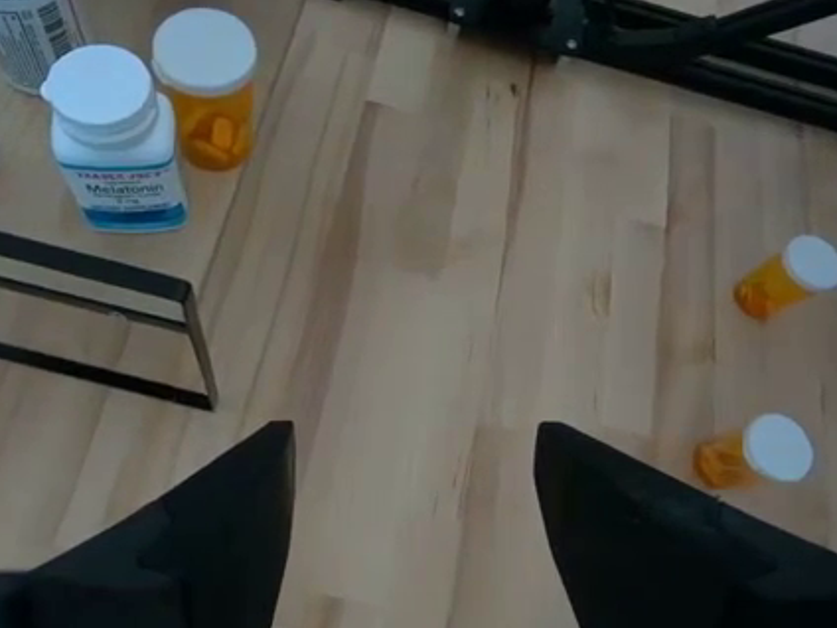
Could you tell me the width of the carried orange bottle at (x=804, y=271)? I'd say 4 cm.
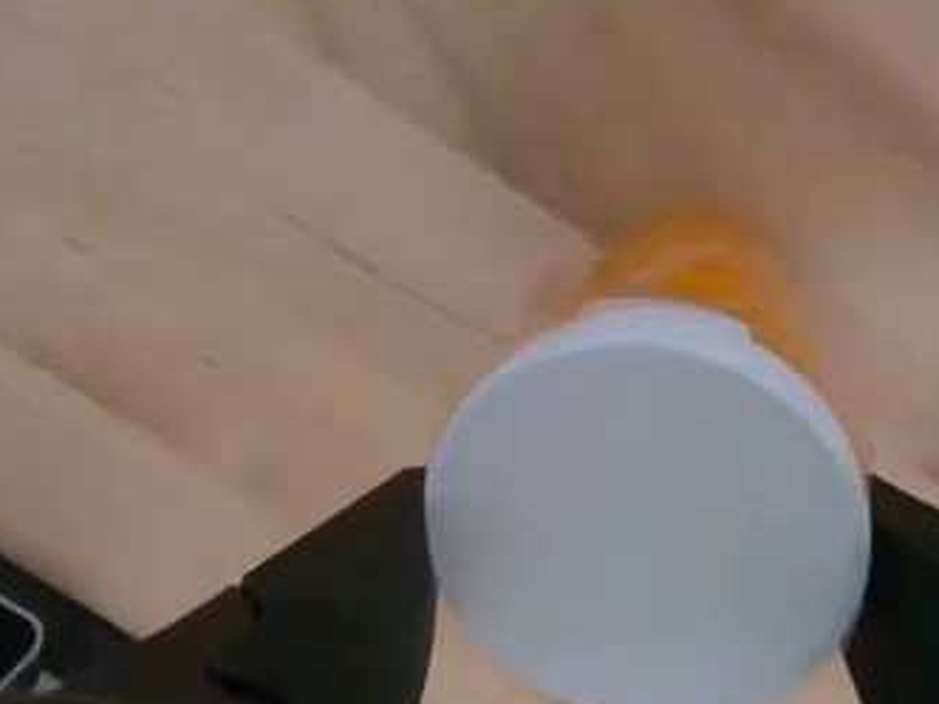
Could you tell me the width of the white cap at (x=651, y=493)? I'd say 4 cm.
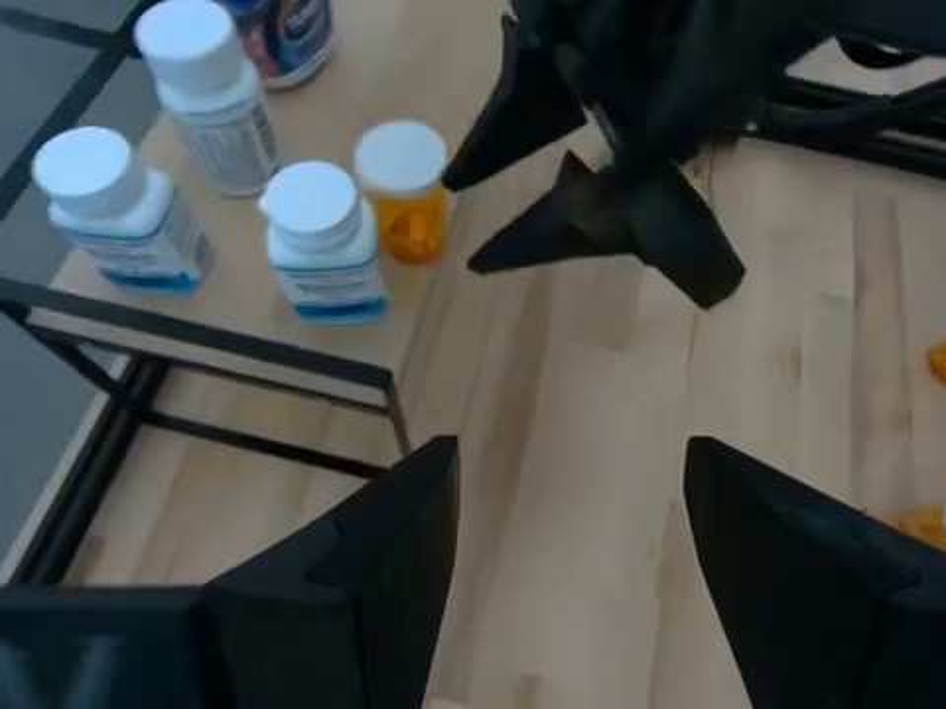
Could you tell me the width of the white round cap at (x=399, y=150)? I'd say 4 cm.
